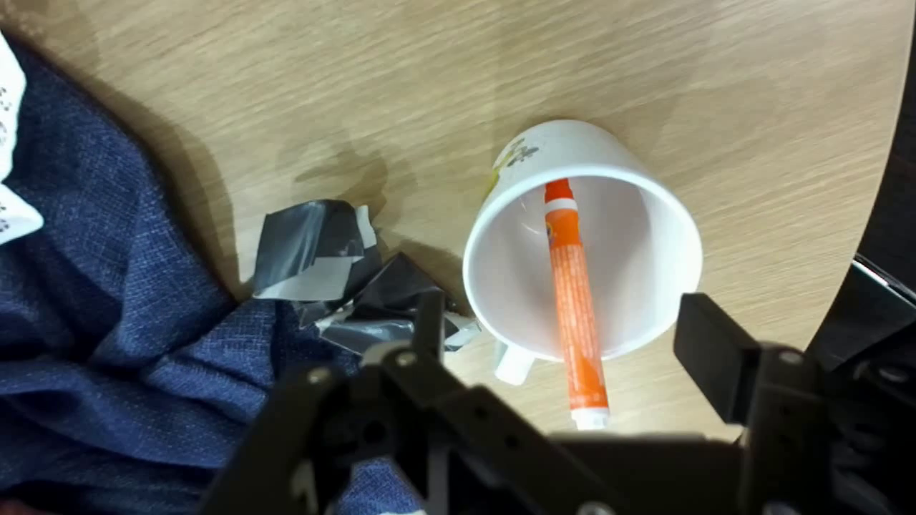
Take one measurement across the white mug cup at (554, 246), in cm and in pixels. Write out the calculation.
True size ≈ 8.6 cm
Opposite edges: (462, 275), (685, 207)
Apparent size = √((685 - 462)² + (275 - 207)²) = 233 px
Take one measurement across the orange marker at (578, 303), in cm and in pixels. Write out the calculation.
True size ≈ 1.6 cm
Opposite edges: (556, 307), (593, 301)
Apparent size = √((593 - 556)² + (307 - 301)²) = 37 px
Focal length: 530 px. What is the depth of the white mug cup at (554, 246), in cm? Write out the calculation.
Depth = focal length · true size / apparent size = 530 · 8.6 / 233 = 19.6 cm
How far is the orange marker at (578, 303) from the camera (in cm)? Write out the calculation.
Depth = focal length · true size / apparent size = 530 · 1.6 / 37 = 22.9 cm
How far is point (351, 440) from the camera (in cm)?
11.4
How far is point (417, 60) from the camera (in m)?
0.252
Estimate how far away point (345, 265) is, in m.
0.266
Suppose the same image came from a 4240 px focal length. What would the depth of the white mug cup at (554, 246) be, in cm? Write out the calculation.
Depth = focal length · true size / apparent size = 4240 · 8.6 / 233 = 156.5 cm
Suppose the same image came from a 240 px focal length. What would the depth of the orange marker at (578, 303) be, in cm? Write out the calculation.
Depth = focal length · true size / apparent size = 240 · 1.6 / 37 = 10.4 cm
